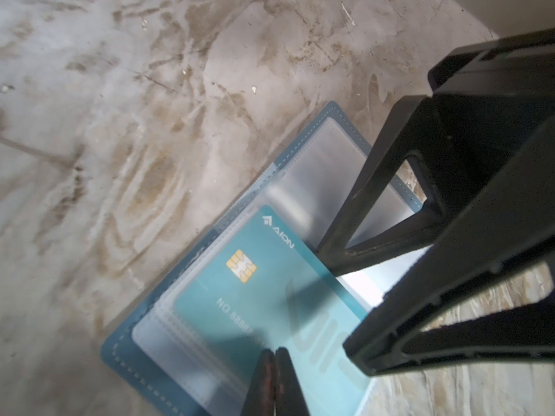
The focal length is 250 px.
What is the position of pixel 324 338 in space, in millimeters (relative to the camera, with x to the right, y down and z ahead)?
(20, 53, 109)

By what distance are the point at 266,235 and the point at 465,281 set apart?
0.07 m

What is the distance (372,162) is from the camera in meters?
0.11

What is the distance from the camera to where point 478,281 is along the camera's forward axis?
60mm

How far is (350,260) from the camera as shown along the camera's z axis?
122 millimetres

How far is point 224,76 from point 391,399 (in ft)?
0.58

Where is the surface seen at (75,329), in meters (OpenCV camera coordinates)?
(-0.070, 0.039, 0.086)

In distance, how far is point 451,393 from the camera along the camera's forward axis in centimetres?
14.1

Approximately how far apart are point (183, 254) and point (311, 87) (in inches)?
4.70

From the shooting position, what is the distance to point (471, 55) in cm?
10.5

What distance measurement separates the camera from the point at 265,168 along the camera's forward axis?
0.13 m

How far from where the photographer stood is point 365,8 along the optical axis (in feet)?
0.68

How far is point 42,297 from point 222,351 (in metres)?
0.06

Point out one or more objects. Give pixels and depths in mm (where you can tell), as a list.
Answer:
- clear sleeve (168, 347)
- teal card (249, 296): 101 mm

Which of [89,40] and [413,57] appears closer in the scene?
[89,40]

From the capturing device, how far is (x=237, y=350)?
9.6 centimetres

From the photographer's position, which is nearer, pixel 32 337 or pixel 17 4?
pixel 32 337

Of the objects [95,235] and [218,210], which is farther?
[218,210]
